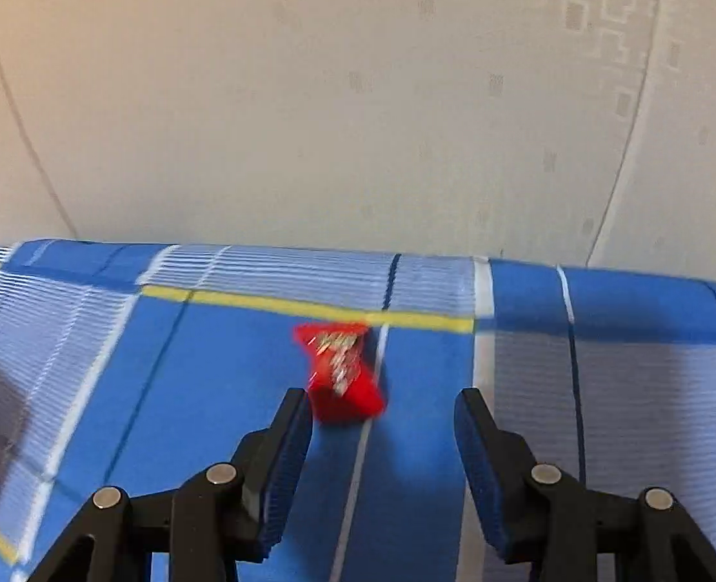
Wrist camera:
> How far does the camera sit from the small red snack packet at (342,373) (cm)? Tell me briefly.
Maybe 13.4 centimetres.
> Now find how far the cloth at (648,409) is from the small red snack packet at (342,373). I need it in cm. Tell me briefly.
Approximately 11.8 centimetres.
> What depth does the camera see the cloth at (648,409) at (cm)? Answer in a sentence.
I'd estimate 11.6 centimetres.
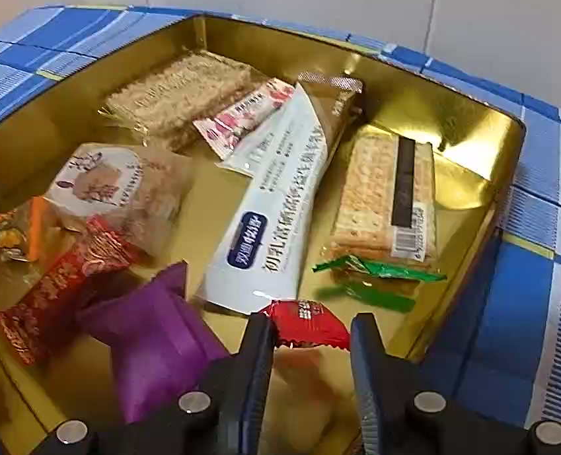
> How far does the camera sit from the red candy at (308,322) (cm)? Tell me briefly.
Maybe 12.9 centimetres.
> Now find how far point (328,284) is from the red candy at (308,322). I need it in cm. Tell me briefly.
Approximately 7.0 centimetres.
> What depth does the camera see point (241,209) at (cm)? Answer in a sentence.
I'd estimate 20.8 centimetres.
